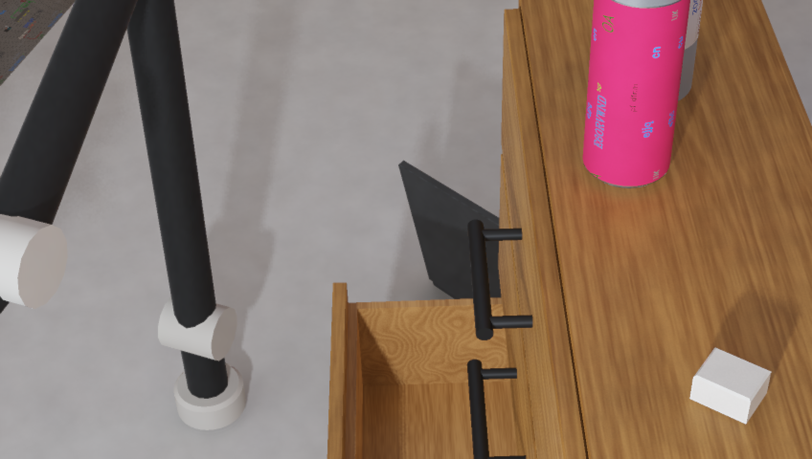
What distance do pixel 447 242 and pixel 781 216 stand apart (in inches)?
26.33

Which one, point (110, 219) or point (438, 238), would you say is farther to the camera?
point (110, 219)

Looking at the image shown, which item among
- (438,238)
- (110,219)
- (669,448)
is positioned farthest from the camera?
(110,219)

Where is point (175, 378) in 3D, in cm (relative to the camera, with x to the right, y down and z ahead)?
(-24.5, 15.8, 146.7)

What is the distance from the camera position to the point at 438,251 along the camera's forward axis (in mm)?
1490

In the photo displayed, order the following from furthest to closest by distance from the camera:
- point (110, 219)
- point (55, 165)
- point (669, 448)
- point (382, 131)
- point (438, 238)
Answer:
point (382, 131) → point (110, 219) → point (438, 238) → point (55, 165) → point (669, 448)

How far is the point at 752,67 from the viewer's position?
3.037ft

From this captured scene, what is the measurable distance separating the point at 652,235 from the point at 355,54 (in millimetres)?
1169

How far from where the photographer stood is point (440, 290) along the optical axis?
155.8 cm

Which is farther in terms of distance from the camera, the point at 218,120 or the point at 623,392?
the point at 218,120

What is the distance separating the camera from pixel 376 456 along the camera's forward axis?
1193 mm

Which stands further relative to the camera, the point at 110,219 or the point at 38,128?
the point at 110,219

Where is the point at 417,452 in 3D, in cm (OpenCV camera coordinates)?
(1.0, 19.3, 119.5)

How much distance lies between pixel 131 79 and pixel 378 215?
454 mm

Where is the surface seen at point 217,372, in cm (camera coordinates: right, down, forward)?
(-18.8, 14.3, 138.2)

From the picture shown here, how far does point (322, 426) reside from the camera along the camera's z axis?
4.631 feet

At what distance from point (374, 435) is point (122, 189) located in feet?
2.092

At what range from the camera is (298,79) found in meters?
1.879

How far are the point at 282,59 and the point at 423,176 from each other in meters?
0.581

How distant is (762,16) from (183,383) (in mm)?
720

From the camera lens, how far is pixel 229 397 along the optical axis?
139.8 centimetres

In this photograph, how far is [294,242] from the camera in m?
1.627

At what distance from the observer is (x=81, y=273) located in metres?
1.595
